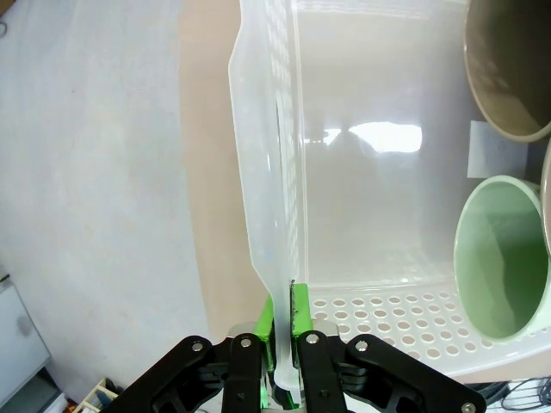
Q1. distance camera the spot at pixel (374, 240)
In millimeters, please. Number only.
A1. 213

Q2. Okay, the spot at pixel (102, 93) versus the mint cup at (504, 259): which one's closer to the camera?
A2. mint cup at (504, 259)

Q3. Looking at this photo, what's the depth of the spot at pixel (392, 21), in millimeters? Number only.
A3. 164

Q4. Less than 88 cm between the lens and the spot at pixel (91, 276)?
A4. no

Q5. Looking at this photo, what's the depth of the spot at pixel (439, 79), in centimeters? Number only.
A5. 17.2

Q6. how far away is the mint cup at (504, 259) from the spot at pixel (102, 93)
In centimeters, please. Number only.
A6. 154.3

